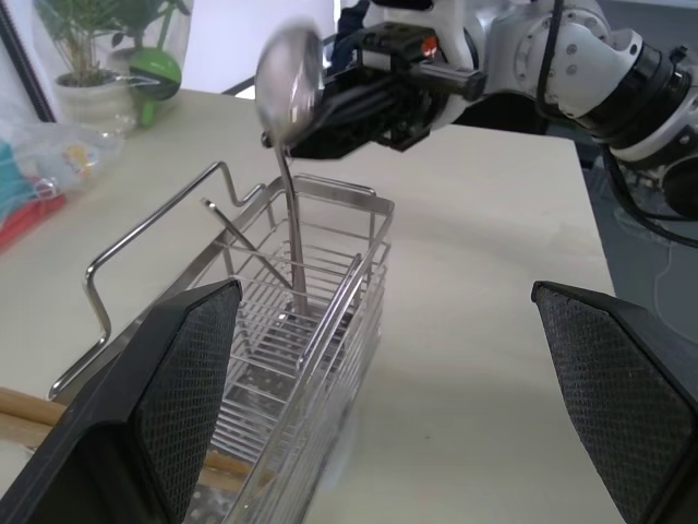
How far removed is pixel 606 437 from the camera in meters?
0.074

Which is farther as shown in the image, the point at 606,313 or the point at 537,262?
the point at 537,262

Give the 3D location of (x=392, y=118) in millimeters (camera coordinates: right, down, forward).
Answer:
(24, -79, 236)

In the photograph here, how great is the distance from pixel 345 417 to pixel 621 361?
0.270 meters

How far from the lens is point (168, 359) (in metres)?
0.065

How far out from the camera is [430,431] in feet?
1.008

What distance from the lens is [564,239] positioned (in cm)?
47.9

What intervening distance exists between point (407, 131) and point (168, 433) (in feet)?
0.725

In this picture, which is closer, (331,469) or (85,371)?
(85,371)

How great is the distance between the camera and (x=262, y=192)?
26.1 centimetres

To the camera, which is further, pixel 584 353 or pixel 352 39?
pixel 352 39

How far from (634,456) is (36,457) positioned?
0.283ft

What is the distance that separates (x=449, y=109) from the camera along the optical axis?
244 mm

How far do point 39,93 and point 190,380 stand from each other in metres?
0.910

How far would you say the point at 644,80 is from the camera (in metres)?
0.256

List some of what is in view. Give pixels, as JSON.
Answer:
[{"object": "metal spoon", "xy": [291, 213]}]

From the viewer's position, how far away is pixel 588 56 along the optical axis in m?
0.253

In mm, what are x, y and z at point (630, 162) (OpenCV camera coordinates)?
(193, -69, 292)
